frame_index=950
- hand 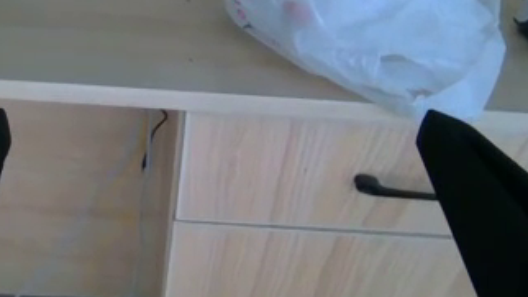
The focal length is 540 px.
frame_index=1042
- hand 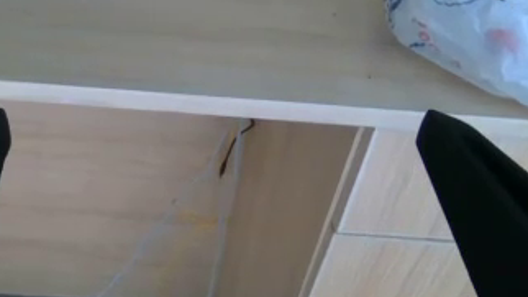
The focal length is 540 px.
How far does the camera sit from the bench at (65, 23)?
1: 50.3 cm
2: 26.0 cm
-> 1
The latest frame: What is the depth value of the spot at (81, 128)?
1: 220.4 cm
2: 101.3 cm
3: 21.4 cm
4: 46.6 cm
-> 2
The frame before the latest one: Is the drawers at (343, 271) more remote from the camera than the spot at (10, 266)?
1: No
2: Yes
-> 1
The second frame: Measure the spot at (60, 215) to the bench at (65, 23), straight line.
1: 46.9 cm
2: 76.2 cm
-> 2
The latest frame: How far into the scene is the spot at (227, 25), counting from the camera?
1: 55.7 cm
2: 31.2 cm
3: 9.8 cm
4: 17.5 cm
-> 1
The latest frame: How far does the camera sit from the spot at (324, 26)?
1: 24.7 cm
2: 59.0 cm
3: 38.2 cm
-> 2
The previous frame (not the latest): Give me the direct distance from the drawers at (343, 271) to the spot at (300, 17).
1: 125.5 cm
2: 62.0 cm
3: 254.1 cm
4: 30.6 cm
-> 4
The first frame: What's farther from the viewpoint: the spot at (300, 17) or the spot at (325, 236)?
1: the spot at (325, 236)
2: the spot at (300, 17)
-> 1
